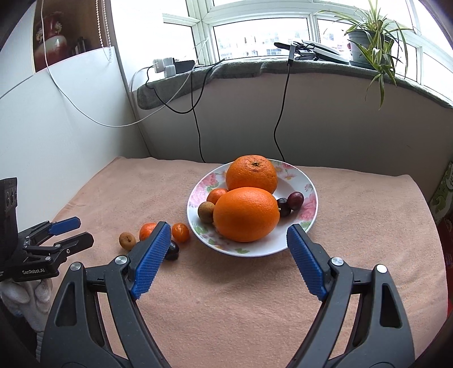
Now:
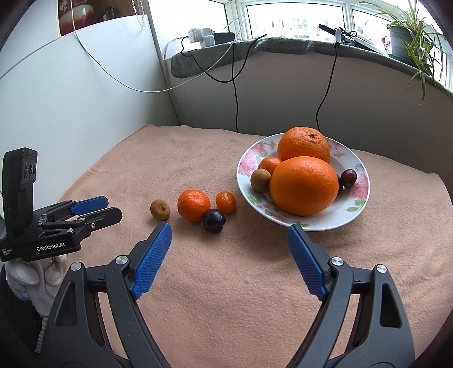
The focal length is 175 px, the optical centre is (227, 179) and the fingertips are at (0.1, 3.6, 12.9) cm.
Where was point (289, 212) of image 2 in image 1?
[233, 240]
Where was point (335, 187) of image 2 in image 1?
[275, 213]
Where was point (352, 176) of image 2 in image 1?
[297, 199]
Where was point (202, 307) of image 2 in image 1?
[163, 323]
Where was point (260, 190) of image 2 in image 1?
[206, 221]
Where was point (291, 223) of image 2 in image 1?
[233, 251]
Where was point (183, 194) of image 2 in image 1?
[142, 228]
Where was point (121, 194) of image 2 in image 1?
[96, 227]
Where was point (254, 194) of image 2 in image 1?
[201, 225]
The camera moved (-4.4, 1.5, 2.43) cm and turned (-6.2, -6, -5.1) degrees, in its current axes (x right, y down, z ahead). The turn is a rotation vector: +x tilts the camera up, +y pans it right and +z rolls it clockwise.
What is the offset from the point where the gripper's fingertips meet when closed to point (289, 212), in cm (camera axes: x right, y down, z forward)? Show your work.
Match in image 1: (233, 240)
Lens distortion: too large to triangulate
Depth ≈ 17.3 cm
Right of the camera ≈ 6.5 cm
Down from the camera ≈ 3.5 cm
Offset = (right, down, depth) - fingertips = (6.5, 3.5, 17.3) - (0.1, 3.6, 12.9) = (6.4, -0.1, 4.4) cm
Between the fingers? no
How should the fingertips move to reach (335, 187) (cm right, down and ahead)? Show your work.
Match in image 1: (275, 213)
Lens distortion: too large to triangulate
Depth ≈ 15.0 cm
Right of the camera ≈ 10.8 cm
Down from the camera ≈ 0.8 cm
Offset = (right, down, depth) - fingertips = (10.8, 0.8, 15.0) - (0.1, 3.6, 12.9) = (10.7, -2.8, 2.1) cm
Between the fingers? no
